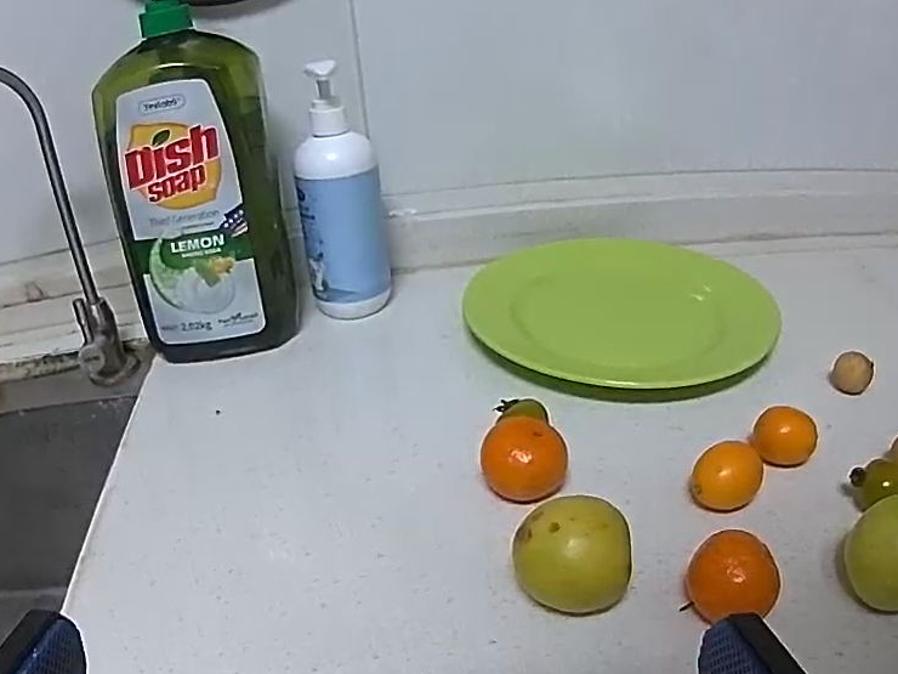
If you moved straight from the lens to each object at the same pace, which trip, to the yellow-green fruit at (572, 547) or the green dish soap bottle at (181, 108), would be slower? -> the green dish soap bottle
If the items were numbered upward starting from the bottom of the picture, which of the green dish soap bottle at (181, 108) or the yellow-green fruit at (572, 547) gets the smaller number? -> the yellow-green fruit
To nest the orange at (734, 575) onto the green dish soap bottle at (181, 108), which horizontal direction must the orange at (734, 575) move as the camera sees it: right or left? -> left
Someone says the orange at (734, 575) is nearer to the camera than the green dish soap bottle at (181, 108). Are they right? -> yes
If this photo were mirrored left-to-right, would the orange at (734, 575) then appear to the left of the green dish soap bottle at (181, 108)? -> yes
